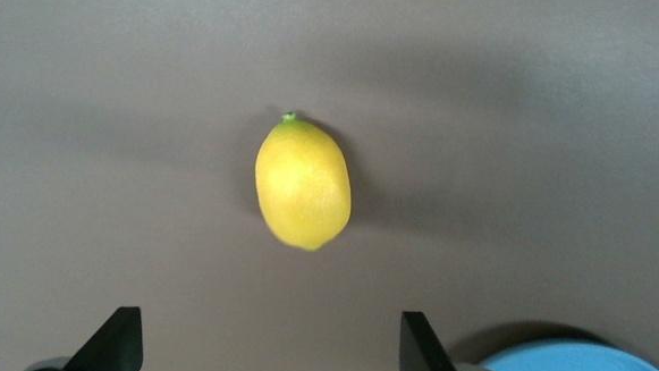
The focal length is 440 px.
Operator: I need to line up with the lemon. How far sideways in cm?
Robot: 1.2 cm to the right
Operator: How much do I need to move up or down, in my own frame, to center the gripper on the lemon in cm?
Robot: 4.5 cm up
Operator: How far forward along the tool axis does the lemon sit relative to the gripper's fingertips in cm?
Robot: 11.2 cm
